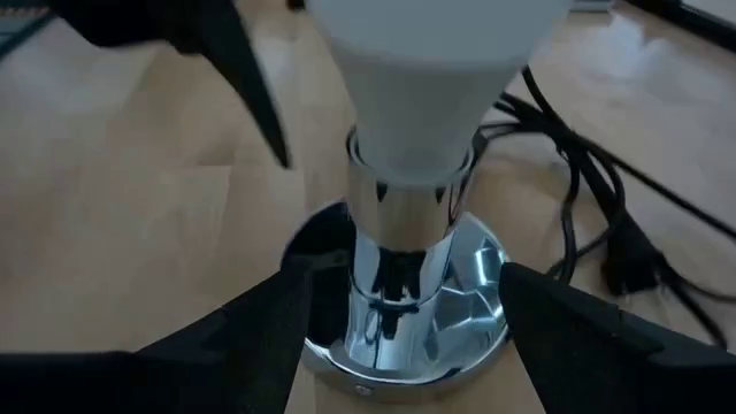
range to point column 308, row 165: 24 cm
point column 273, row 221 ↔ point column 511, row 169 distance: 16 cm
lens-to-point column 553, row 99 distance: 33 cm
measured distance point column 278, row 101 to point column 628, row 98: 32 cm
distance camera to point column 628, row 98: 35 cm
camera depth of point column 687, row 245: 21 cm
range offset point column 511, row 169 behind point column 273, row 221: 5 cm
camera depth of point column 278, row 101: 29 cm
